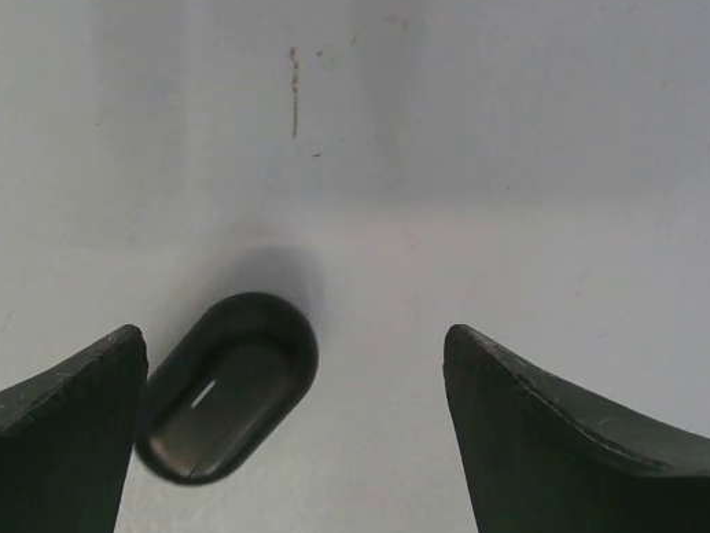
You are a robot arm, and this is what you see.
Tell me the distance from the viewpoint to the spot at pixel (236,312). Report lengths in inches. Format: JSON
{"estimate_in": 6.6}
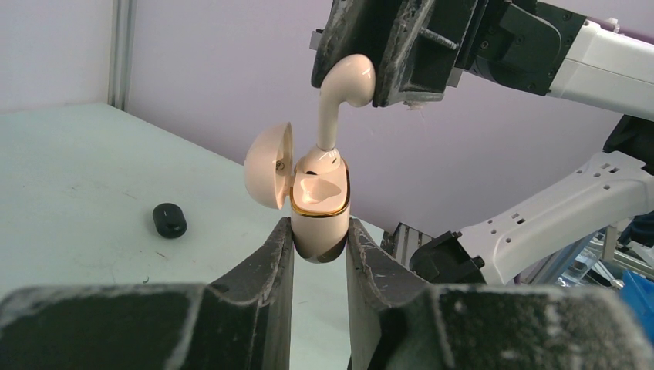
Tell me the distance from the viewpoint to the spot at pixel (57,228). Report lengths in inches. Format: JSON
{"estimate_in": 15.8}
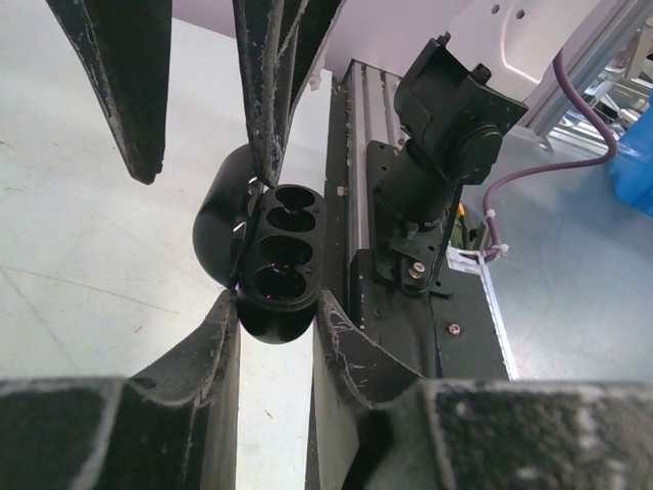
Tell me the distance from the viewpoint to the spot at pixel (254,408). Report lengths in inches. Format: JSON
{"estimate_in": 10.1}
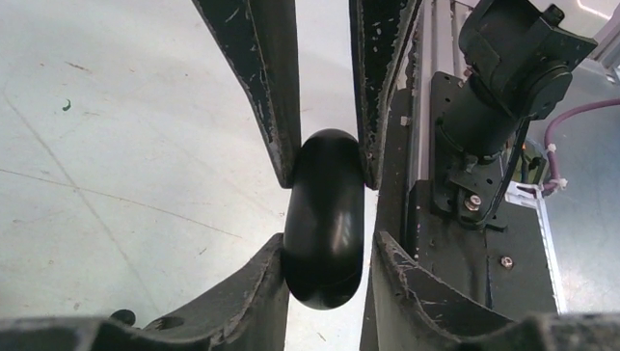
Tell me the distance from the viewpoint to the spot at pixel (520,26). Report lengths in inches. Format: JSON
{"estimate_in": 11.2}
